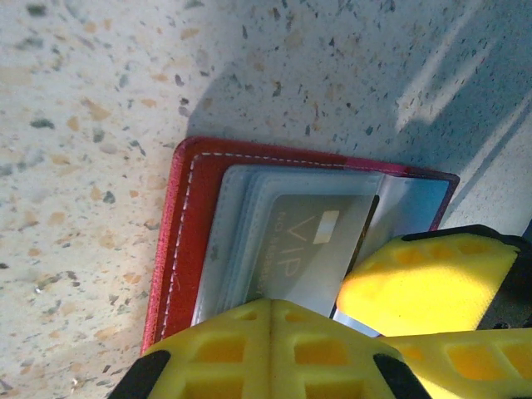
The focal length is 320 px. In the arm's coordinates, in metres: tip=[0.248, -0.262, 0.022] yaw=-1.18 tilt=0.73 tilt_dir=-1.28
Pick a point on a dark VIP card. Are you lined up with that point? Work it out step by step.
Dark VIP card: pixel (312, 232)
Going straight down, the gripper lands at: (243, 292)
Error right in the picture ~ 0.020 m
Error up in the picture ~ 0.018 m
Picture right, in the arm's axes = (cos(yaw), sin(yaw)) = (cos(-1.18), sin(-1.18)) = (0.381, -0.925)
Picture up, in the arm's axes = (-sin(yaw), cos(yaw)) = (0.925, 0.381)
Move = error right * picture right + error up * picture up = 0.020 * (0.381, -0.925) + 0.018 * (0.925, 0.381) = (0.024, -0.012) m
Target = tip + move = (0.248, -0.262) + (0.024, -0.012) = (0.272, -0.274) m
Distance to move = sqrt(0.024**2 + (-0.012)**2) = 0.027 m
Lined up (within 0.02 m)? 0.027 >= 0.02, so no
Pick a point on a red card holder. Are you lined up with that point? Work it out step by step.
Red card holder: pixel (202, 160)
Going straight down, the gripper lands at: (243, 292)
Error right in the picture ~ -0.011 m
Error up in the picture ~ 0.049 m
Picture right, in the arm's axes = (cos(yaw), sin(yaw)) = (cos(-1.18), sin(-1.18)) = (0.381, -0.925)
Picture up, in the arm's axes = (-sin(yaw), cos(yaw)) = (0.925, 0.381)
Move = error right * picture right + error up * picture up = -0.011 * (0.381, -0.925) + 0.049 * (0.925, 0.381) = (0.041, 0.029) m
Target = tip + move = (0.248, -0.262) + (0.041, 0.029) = (0.289, -0.233) m
Distance to move = sqrt(0.041**2 + 0.029**2) = 0.050 m
Lined up (within 0.02 m)? 0.050 >= 0.02, so no
